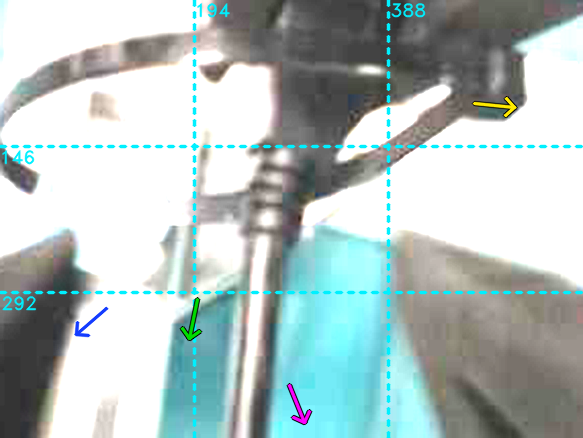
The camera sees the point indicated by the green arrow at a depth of 215 mm.
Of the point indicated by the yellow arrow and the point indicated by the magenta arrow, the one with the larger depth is the point indicated by the magenta arrow.
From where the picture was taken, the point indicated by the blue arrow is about 185 mm away.
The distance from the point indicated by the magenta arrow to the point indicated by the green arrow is 24 mm.
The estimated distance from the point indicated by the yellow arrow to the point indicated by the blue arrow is 71 mm.
